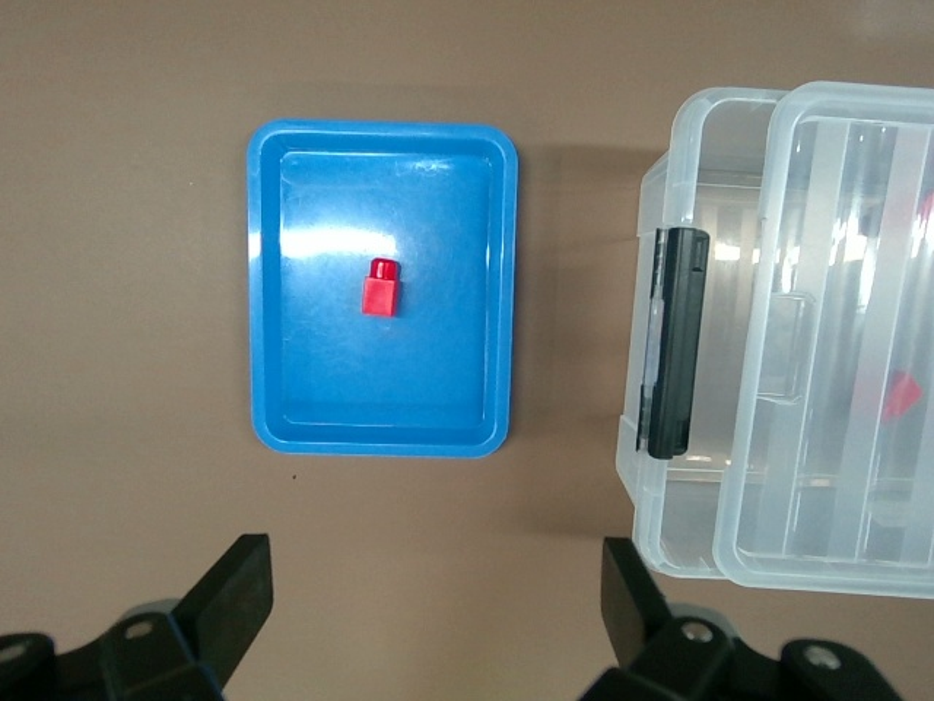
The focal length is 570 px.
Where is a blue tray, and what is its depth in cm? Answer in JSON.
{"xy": [345, 193], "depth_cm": 57.8}
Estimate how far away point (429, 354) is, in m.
0.602
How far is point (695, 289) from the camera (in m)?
0.431
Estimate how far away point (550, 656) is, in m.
0.655
